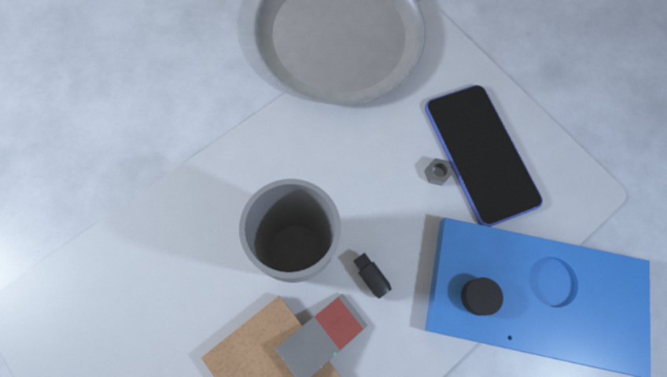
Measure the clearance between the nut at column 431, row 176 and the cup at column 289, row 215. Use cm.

13.1 centimetres.

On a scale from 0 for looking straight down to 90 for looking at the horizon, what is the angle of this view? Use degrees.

17°.

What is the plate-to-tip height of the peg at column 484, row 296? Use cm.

1.7 centimetres.

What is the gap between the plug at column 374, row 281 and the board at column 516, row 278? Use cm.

4.1 centimetres.

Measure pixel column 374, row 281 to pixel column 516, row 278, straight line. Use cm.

14.3 centimetres.

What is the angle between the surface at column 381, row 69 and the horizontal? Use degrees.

0°.

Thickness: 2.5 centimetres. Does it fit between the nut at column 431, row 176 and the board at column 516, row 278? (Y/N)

Y.

